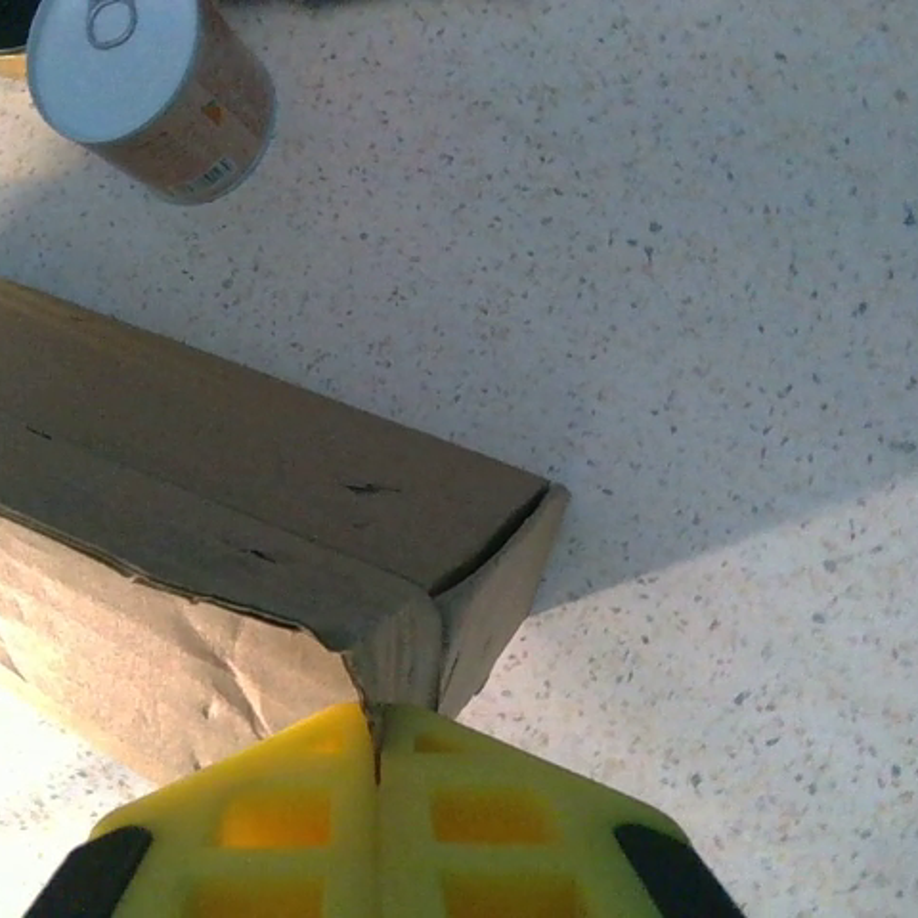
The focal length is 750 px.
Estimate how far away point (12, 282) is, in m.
0.353
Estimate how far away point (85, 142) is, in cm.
27.4
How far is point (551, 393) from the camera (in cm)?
27.4
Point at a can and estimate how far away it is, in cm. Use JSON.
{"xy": [152, 77], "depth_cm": 26.6}
